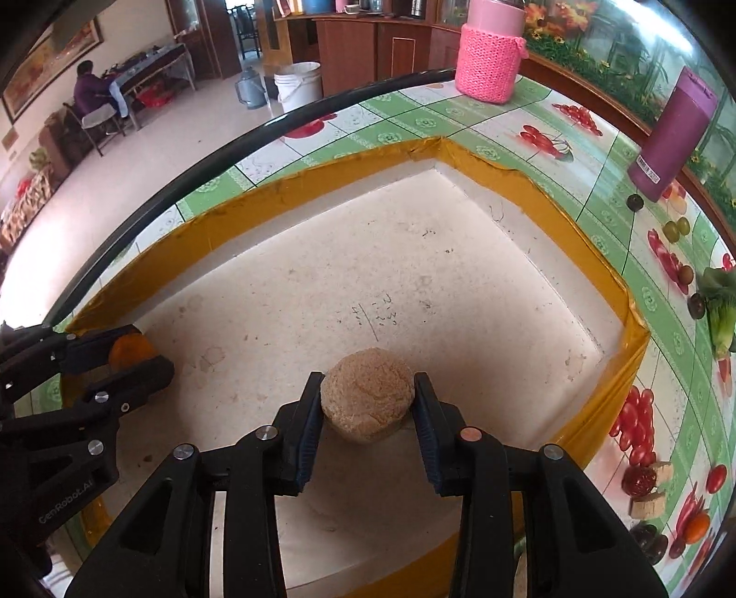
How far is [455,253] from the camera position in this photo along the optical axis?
15.8cm

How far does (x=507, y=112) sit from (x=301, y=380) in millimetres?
366

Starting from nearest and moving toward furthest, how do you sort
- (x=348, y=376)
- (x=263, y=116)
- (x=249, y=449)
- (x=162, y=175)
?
(x=249, y=449)
(x=348, y=376)
(x=162, y=175)
(x=263, y=116)

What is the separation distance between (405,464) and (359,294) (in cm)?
8.7

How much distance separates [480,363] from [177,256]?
17.2 cm

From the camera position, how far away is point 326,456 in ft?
0.372

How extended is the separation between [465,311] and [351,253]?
70 millimetres

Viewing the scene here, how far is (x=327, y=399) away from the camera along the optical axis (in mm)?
100

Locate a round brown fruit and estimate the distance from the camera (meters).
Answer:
(368, 400), 0.099 meters

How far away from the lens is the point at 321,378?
0.370 ft

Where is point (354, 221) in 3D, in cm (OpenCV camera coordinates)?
(-0.7, -5.2, 16.8)

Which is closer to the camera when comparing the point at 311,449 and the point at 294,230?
the point at 311,449

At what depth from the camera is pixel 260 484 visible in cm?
5.6

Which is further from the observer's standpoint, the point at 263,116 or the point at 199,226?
the point at 263,116

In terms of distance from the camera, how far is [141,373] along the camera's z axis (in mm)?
102

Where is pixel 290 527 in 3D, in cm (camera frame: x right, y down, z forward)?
(-3.5, 10.1, 9.7)

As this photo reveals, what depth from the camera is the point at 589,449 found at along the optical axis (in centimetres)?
7.5

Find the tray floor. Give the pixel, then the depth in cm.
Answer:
(414, 276), 15.2 cm

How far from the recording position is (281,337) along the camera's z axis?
0.138 meters
